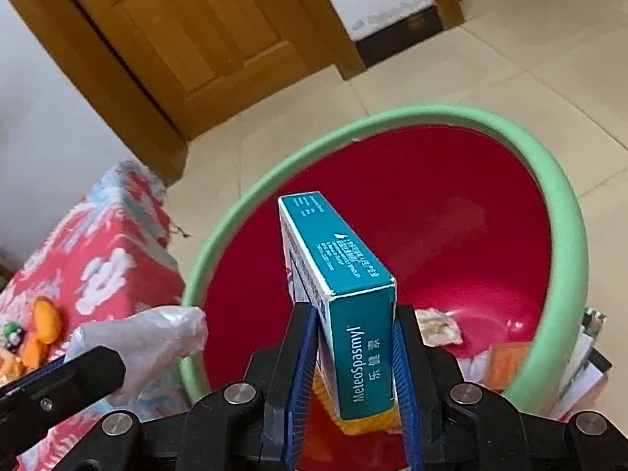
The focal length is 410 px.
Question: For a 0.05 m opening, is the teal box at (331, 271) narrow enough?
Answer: yes

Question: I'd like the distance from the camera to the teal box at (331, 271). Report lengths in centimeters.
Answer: roughly 11.5 cm

